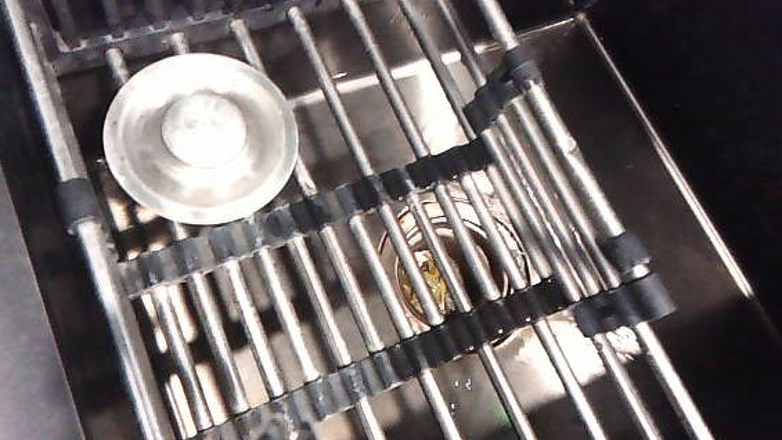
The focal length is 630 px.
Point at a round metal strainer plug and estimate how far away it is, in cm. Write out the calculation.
Position in the image: (198, 132)
Endpoints: (104, 139), (296, 139)
Apparent size = 296 - 104 = 192 px
Real size ~ 8.6 cm
Distance from the camera = focal length * real size / apparent size = 630 * 8.6 / 192 = 28.2 cm
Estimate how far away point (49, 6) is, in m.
0.269
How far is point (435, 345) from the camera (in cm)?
28.8
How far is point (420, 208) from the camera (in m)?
0.312
